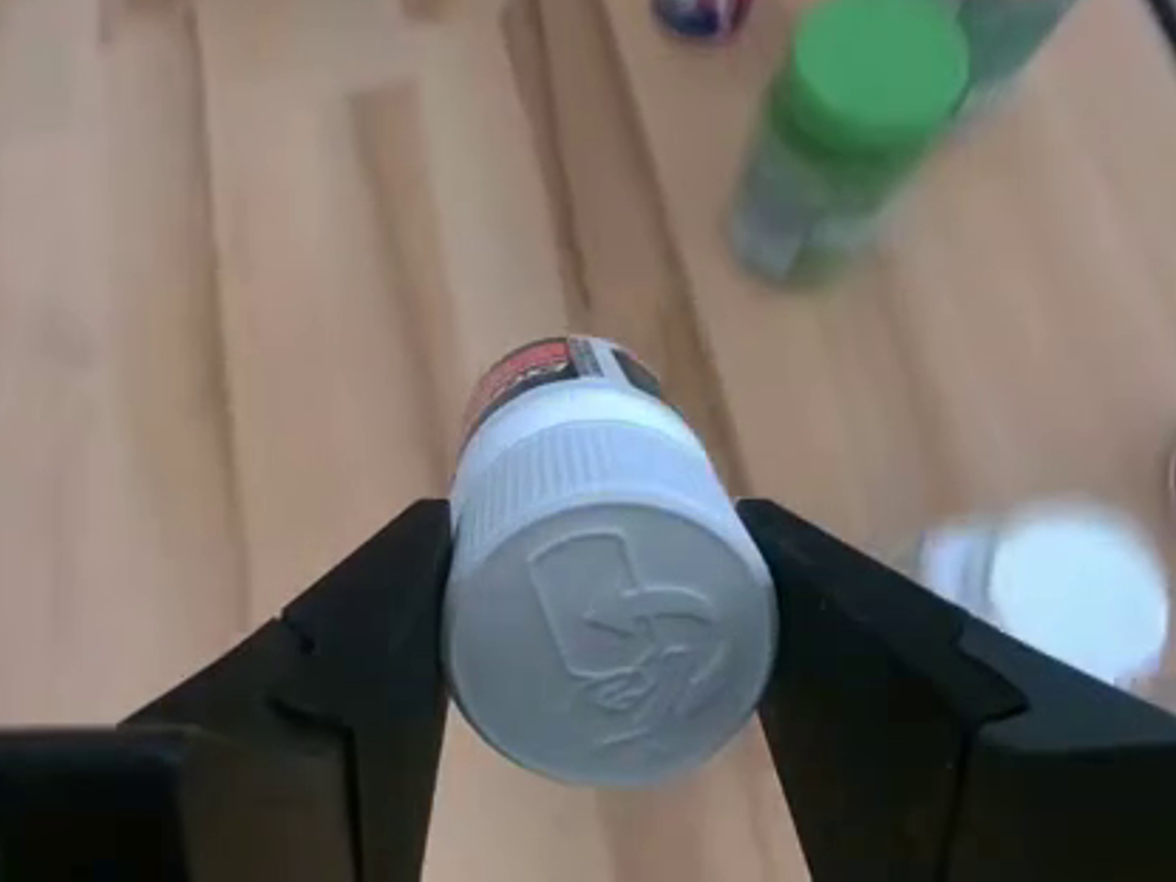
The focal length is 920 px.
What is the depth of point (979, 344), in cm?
30.4
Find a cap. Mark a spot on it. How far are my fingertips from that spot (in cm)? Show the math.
Where the fingertips would meet: at (606, 534), depth ≈ 10.9 cm
Cap: at (874, 77), depth ≈ 22.6 cm
Forward = object depth − fingertip depth = 22.6 − 10.9 = 11.7 cm
Right of the fingertips ≈ 7.8 cm
Down from the fingertips ≈ -9.2 cm
Distance = √(forward² + right² + down²) = √(11.7² + 7.8² + (-9.2)²) = 16.8 cm
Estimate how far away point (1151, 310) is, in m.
0.305
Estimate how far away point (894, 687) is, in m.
0.069
